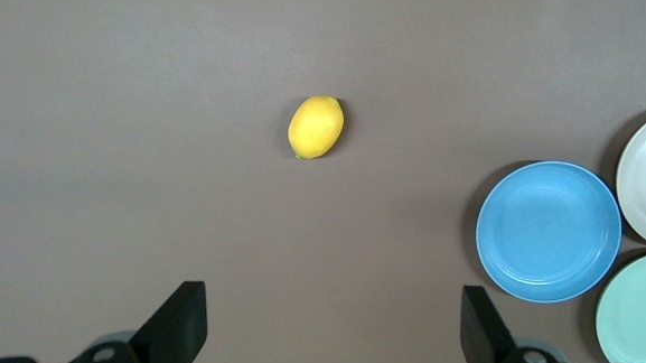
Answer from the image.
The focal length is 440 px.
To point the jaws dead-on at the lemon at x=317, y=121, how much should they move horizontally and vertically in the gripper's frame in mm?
44 left; 55 up
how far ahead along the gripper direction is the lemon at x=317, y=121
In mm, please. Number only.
373
